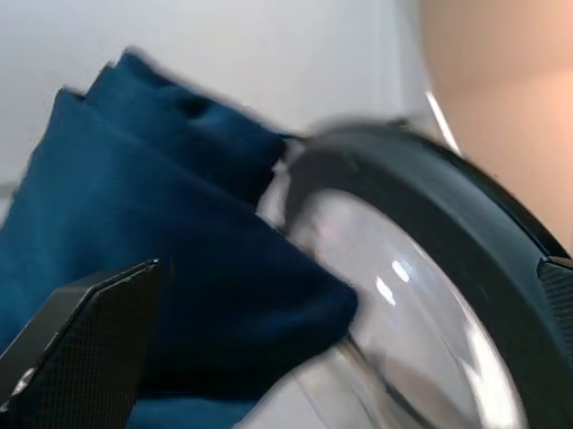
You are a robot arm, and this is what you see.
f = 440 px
Prompt: Estimate depth: point (358, 218).
A: 0.376 metres
B: 0.797 metres
Response: A

Prompt: How far into the scene is point (318, 202), counting from the camera?
A: 0.427 metres
B: 0.098 metres
C: 0.205 metres
D: 0.047 metres
Response: A

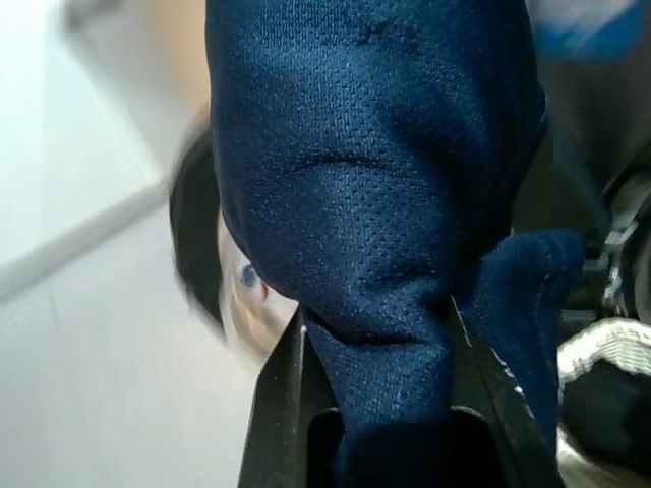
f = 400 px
Prompt: Estimate depth: the blue cloth at (377, 183).
A: 0.073 metres
B: 0.143 metres
Response: A

Prompt: How far into the scene is point (125, 320), counting from the camera?
A: 5.838 metres
B: 1.129 metres
C: 3.376 metres
D: 1.952 metres
Response: B

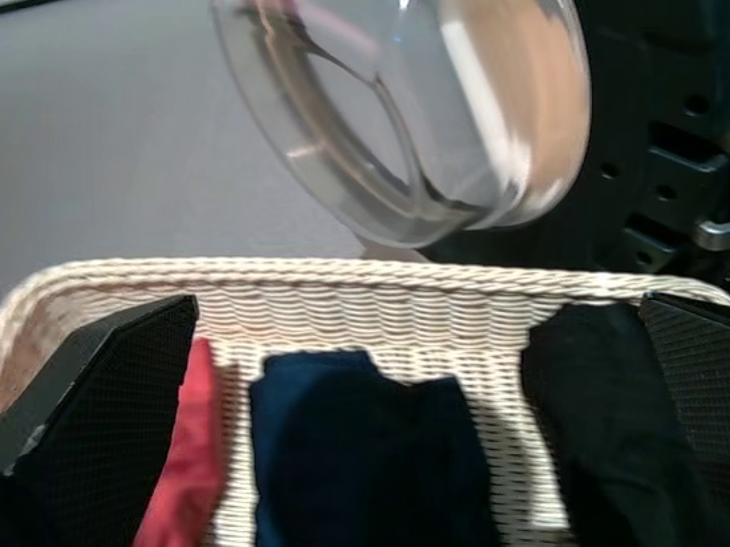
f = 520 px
Prompt: Estimate depth: the navy garment at (351, 477).
A: 0.269 metres
B: 0.583 metres
C: 1.264 metres
D: 0.124 metres
Response: A

Prompt: How far into the scene is point (540, 17), counting from the camera?
A: 0.245 metres
B: 0.120 metres
Response: A

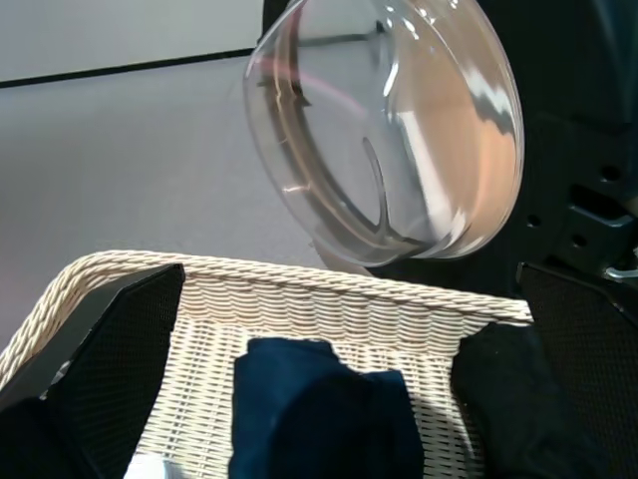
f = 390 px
Prompt: Estimate depth: point (395, 370).
A: 0.189 metres
B: 0.306 metres
Response: B

Prompt: How far into the scene is point (576, 307), counting from the camera?
A: 0.025 metres
B: 0.085 metres
C: 0.046 metres
Response: B

